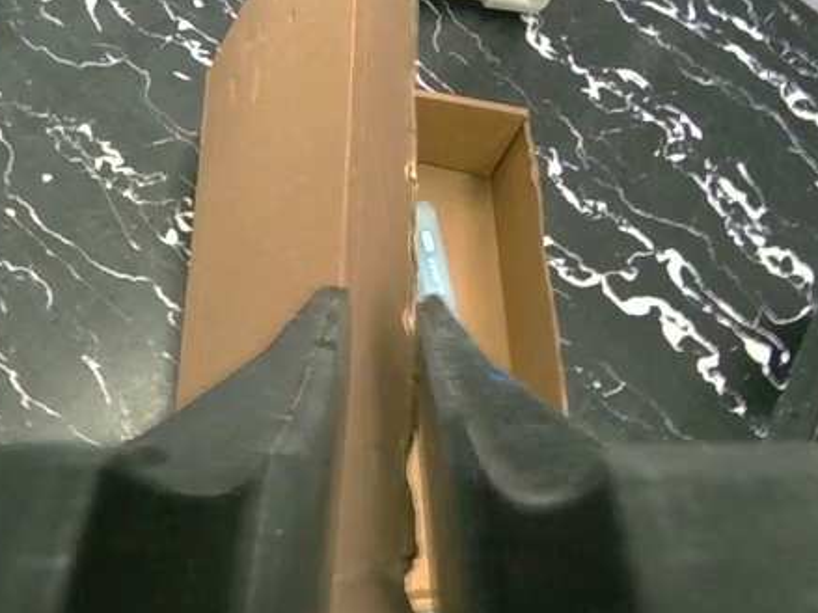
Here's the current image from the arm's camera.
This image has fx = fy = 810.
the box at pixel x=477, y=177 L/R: Right
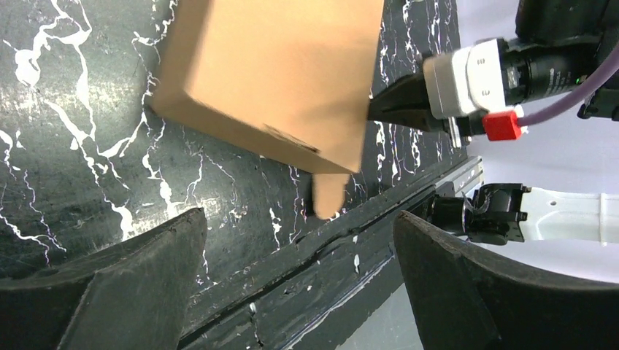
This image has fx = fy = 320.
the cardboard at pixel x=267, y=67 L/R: Left
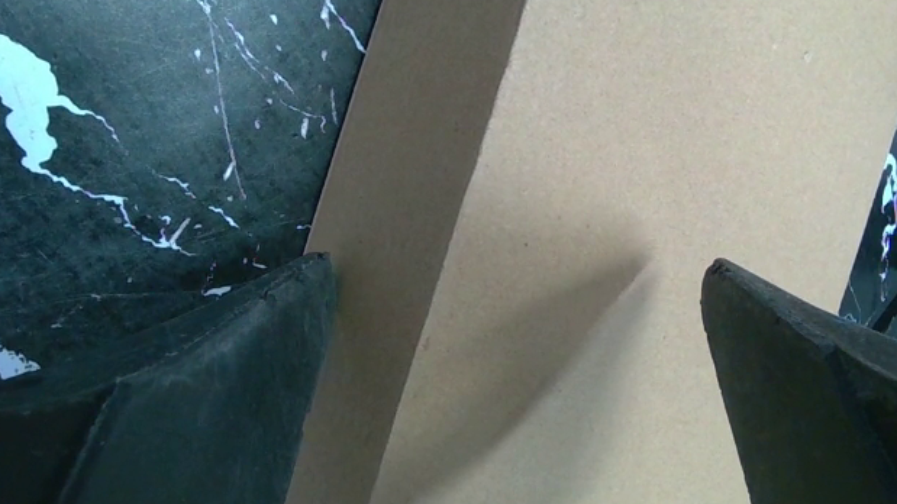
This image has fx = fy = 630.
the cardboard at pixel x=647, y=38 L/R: Right
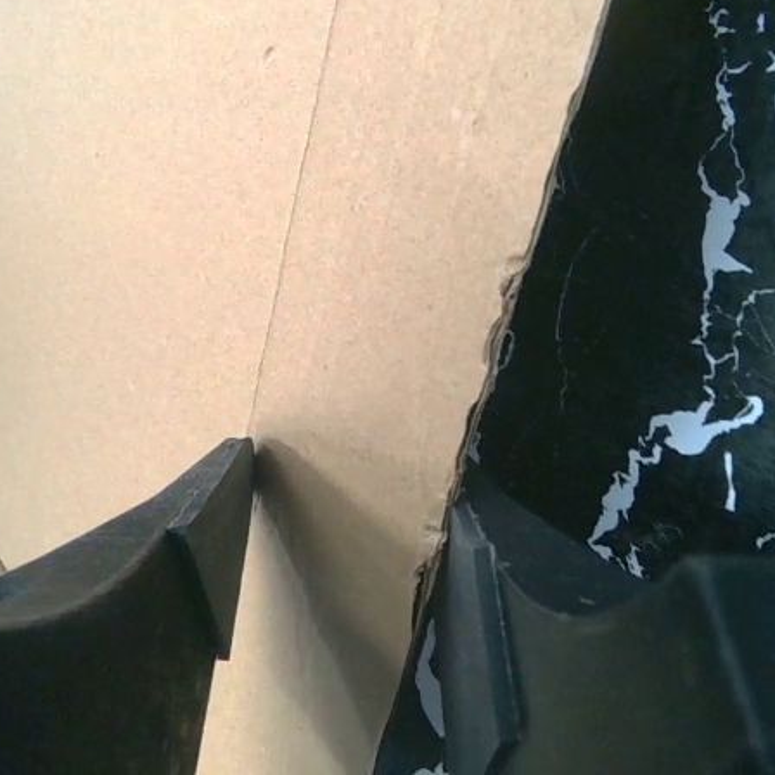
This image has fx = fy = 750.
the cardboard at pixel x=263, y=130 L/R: Left
